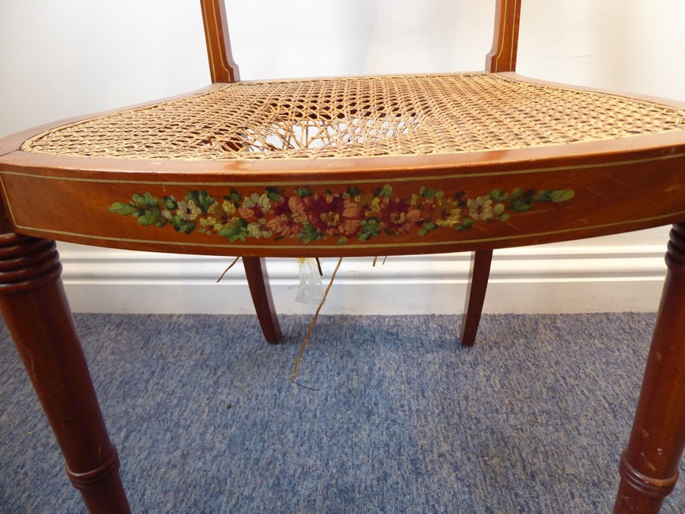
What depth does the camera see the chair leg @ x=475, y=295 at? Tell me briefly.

About 35.1 inches from the camera.

